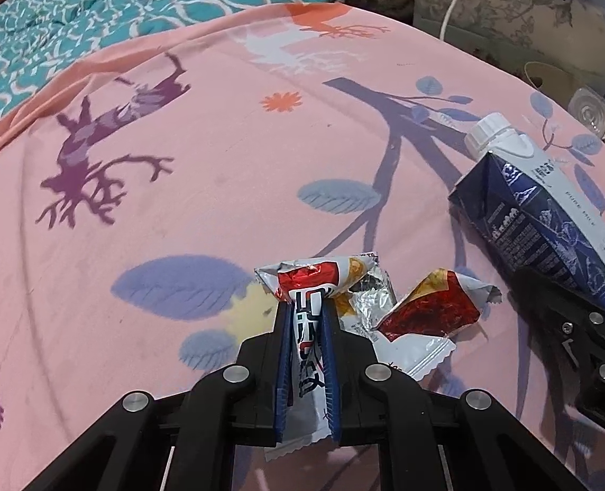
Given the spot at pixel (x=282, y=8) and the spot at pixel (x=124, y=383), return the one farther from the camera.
the spot at pixel (x=282, y=8)

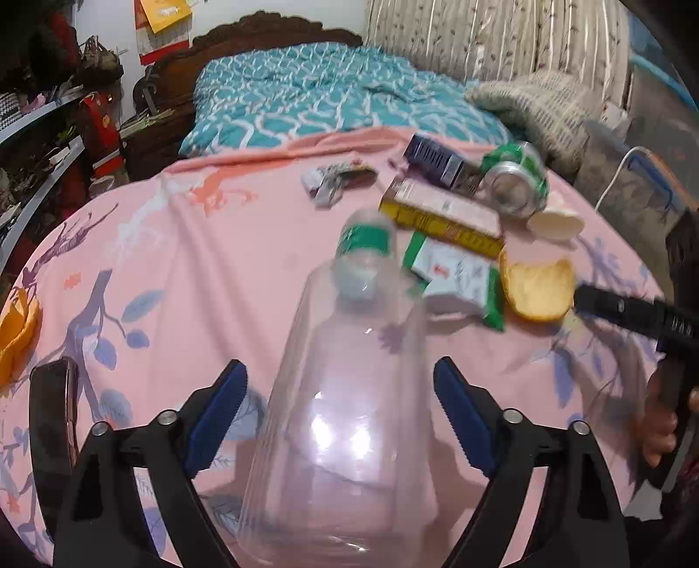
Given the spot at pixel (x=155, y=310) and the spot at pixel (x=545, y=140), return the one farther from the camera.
the spot at pixel (x=545, y=140)

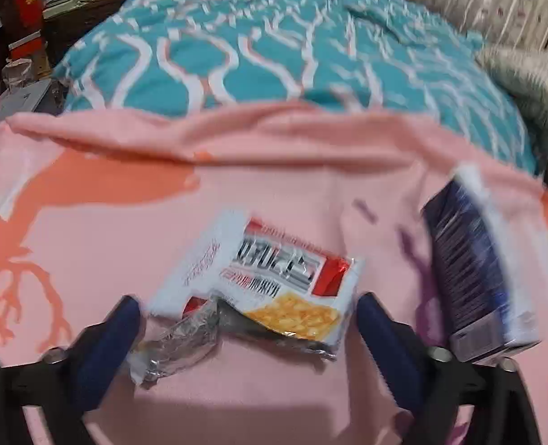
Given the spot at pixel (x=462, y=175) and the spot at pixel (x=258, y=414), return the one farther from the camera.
the spot at pixel (x=462, y=175)

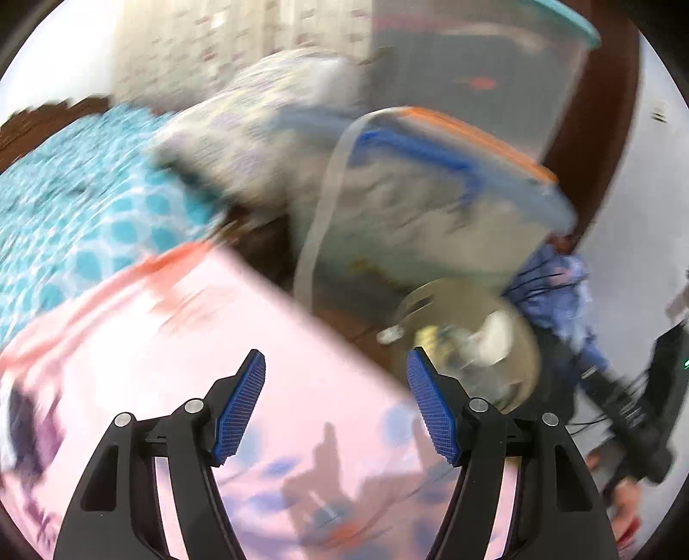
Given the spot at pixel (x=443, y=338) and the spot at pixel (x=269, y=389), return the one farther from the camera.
the spot at pixel (x=443, y=338)

